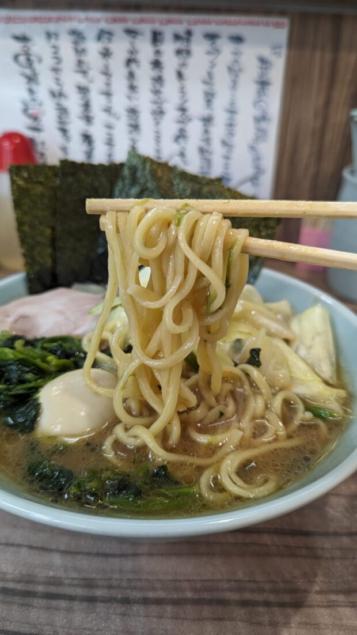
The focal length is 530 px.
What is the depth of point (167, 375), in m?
0.244
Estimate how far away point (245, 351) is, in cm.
29.6
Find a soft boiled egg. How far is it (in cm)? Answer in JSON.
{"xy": [75, 405], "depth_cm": 25.7}
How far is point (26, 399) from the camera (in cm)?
27.6
